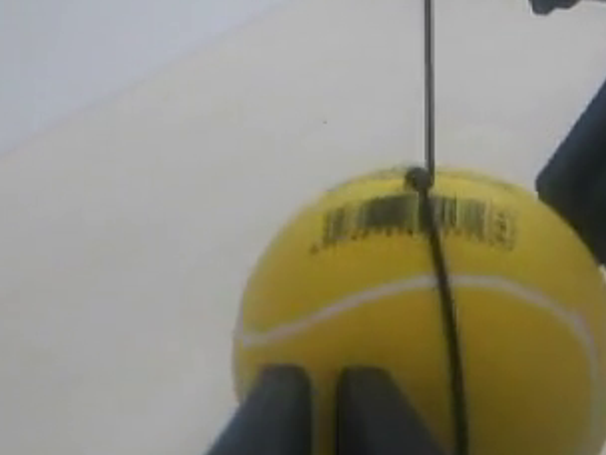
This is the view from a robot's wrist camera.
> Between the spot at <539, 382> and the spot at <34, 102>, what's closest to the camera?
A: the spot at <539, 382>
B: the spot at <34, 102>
A: the spot at <539, 382>
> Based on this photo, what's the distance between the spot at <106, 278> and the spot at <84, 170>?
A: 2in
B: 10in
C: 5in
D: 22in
C: 5in
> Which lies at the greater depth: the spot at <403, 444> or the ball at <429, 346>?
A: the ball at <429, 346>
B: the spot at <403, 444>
A: the ball at <429, 346>
